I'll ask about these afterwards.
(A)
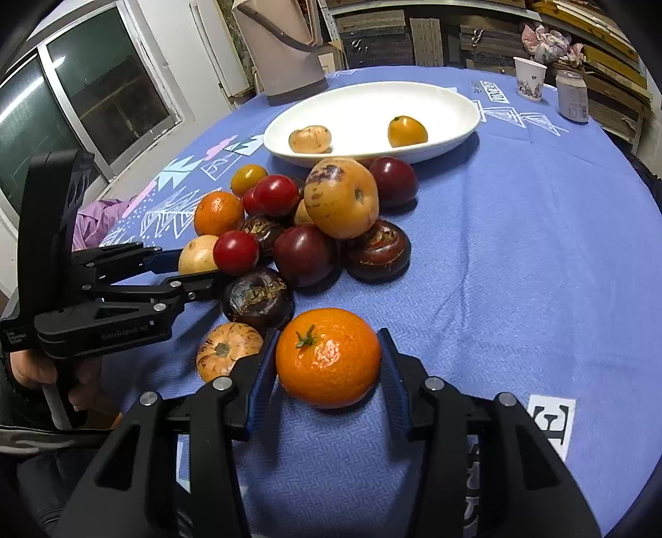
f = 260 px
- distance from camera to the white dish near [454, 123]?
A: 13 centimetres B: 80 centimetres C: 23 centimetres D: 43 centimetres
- C
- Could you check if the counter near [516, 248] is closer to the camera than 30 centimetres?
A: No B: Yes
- B
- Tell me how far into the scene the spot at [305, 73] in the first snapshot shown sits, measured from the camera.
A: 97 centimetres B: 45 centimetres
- B
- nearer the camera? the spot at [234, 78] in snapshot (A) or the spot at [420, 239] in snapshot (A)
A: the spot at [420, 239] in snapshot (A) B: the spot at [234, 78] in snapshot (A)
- A
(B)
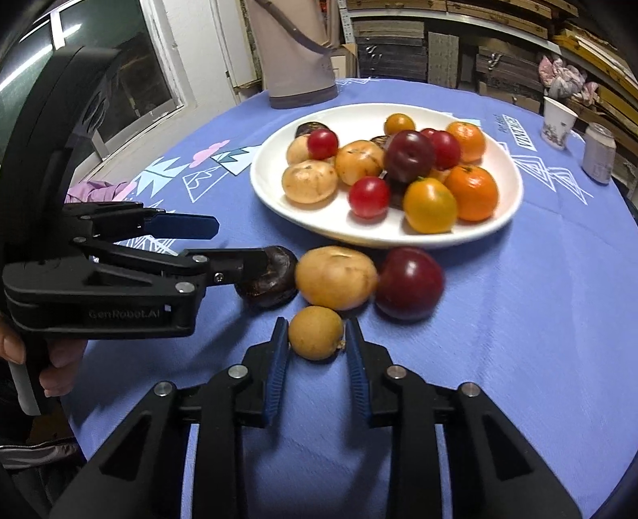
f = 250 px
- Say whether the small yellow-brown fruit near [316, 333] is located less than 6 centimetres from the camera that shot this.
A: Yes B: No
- B
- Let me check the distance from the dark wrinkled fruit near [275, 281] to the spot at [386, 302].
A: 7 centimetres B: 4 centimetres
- A
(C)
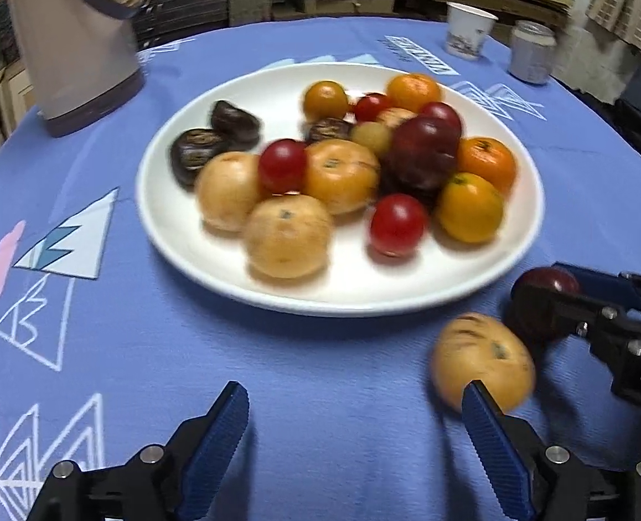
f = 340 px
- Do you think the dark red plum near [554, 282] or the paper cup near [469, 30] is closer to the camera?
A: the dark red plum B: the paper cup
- A
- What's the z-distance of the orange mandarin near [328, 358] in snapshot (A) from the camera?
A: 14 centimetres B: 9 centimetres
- B
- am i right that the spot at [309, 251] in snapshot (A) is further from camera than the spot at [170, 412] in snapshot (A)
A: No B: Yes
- B
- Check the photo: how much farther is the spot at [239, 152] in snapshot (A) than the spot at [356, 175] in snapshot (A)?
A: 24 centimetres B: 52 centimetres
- A
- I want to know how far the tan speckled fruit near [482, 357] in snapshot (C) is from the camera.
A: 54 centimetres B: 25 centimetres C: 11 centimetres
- C
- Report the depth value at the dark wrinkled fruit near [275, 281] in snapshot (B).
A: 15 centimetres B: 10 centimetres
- A
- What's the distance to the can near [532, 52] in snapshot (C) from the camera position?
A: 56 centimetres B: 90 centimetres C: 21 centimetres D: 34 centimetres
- D
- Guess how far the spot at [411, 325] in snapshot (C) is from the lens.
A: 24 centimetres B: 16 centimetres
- B
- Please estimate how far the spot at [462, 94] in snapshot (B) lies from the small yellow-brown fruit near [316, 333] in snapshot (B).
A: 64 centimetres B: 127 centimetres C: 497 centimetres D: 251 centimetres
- A
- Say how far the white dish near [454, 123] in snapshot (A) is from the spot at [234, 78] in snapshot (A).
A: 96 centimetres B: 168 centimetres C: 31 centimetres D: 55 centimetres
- B
